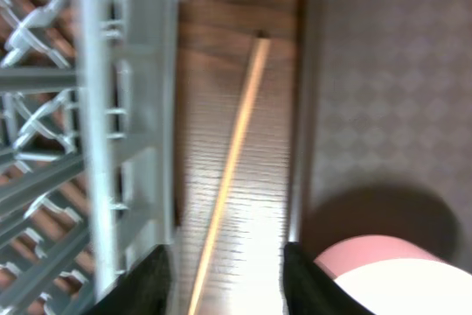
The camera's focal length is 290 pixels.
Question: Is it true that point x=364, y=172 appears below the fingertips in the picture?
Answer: no

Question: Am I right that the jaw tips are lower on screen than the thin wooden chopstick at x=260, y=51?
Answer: yes

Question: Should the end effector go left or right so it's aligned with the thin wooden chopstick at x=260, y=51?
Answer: right

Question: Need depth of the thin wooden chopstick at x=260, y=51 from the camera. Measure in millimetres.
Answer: around 176 mm

